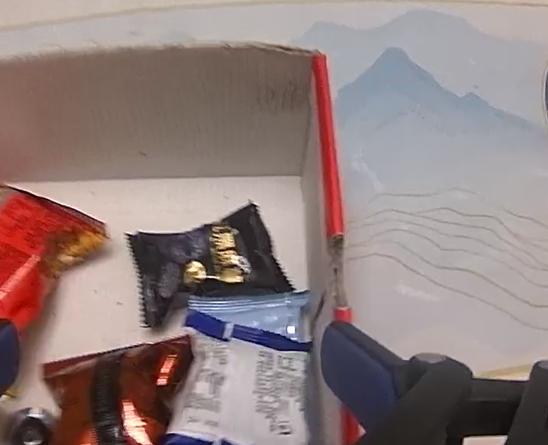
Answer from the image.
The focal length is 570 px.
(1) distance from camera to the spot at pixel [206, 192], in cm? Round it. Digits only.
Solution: 34
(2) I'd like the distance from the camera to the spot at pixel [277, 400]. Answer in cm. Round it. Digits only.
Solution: 24
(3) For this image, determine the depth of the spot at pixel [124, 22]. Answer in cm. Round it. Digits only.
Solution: 40
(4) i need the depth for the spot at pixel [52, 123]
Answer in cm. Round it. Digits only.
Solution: 29
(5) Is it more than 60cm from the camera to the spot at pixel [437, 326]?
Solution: no
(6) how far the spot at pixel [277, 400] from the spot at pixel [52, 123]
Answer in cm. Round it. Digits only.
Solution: 19
